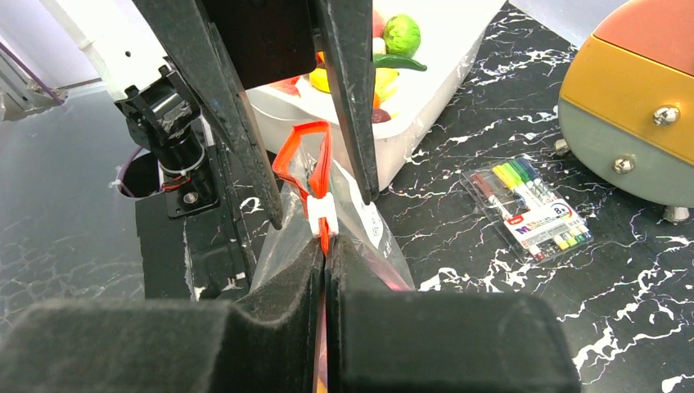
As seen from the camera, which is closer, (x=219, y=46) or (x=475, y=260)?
(x=219, y=46)

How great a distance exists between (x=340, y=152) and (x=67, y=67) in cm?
58.9

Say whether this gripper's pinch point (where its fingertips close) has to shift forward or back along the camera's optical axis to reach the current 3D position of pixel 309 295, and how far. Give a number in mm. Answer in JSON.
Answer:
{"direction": "back", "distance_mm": 58}

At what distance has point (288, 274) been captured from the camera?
100 millimetres

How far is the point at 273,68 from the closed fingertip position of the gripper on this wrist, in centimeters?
8.7

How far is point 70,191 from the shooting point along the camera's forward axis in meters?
0.52

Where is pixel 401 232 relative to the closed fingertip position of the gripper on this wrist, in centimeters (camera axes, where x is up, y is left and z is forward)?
(-2.3, -7.6, 30.0)

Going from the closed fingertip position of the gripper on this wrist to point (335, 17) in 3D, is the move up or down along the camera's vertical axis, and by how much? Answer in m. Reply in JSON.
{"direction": "up", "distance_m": 0.079}

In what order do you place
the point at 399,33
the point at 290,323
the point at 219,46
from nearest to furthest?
the point at 290,323
the point at 219,46
the point at 399,33

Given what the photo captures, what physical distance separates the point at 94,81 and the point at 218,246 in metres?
0.49

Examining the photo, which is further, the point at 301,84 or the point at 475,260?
the point at 301,84

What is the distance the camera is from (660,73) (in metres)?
0.36

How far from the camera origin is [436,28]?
0.64 metres

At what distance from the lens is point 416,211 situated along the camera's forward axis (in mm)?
467

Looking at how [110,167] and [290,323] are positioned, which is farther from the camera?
[110,167]

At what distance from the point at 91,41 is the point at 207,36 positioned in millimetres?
346

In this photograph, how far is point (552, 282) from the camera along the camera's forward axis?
40.0 centimetres

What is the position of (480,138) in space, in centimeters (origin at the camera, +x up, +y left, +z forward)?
(9.5, -20.5, 54.5)

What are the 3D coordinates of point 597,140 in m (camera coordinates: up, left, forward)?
(0.075, -0.313, 0.441)

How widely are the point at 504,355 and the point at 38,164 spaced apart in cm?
73.0

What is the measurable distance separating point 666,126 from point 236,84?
0.46 meters

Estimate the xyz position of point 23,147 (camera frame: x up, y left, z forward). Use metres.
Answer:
(0.087, 0.536, 0.580)

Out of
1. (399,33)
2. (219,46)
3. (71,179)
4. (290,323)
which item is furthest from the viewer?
(399,33)

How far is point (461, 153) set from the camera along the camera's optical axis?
52.7 cm

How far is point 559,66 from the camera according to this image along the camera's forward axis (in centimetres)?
65.2

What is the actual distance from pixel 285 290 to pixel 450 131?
519 millimetres

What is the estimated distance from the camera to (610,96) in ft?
1.32
